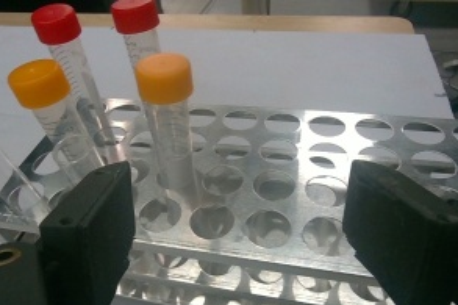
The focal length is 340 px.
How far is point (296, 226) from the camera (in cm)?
13.6
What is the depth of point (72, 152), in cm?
15.6
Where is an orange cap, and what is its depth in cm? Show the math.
Pixel: (39, 85)
Edge pixels: (16, 95), (62, 72)
Size in the image = √((62 - 16)² + (95 - 72)²) = 51 px
Physical size ≈ 1.9 cm
Depth = focal length × physical size / size in the image = 340 × 1.9 / 51 = 12.7 cm
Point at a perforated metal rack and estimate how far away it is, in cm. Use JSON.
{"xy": [241, 255], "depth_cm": 12.9}
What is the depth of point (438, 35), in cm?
175.9
